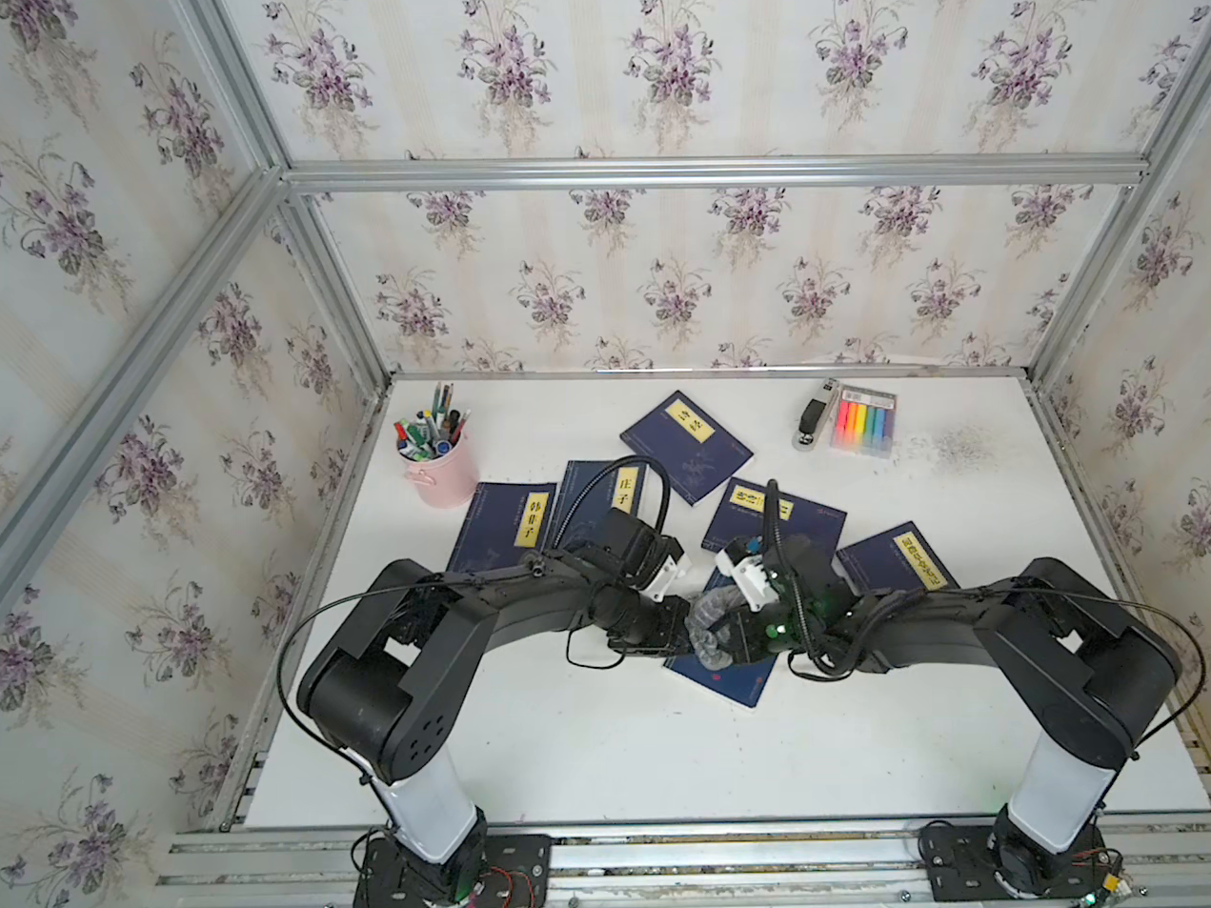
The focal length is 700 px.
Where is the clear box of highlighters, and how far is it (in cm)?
(864, 420), 115.9 cm
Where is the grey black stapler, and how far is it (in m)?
(814, 423), 1.101 m
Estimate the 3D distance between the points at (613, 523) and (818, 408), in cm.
47.4
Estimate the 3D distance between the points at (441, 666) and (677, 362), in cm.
85.1
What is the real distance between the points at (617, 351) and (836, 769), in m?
0.755
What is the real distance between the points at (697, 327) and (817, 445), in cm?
29.5
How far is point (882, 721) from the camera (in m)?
0.858
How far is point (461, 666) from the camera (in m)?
0.480
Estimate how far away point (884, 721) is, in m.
0.858
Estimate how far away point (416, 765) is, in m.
0.482
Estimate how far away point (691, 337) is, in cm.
123.8
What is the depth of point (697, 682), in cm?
88.1
